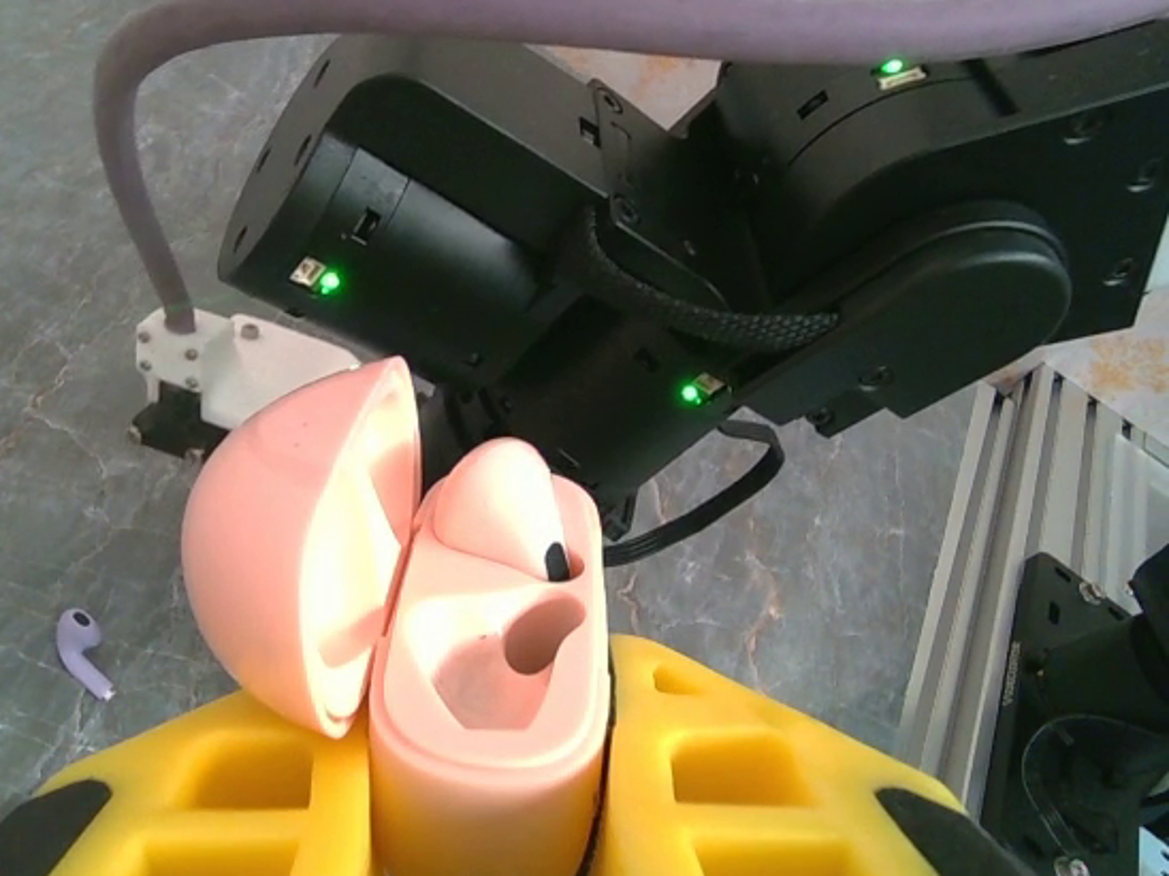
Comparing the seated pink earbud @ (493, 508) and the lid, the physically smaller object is the seated pink earbud.
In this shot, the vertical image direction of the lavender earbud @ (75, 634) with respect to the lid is down.
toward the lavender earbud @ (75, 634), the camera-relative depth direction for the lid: farther
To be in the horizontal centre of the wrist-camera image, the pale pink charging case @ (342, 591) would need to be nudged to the right.
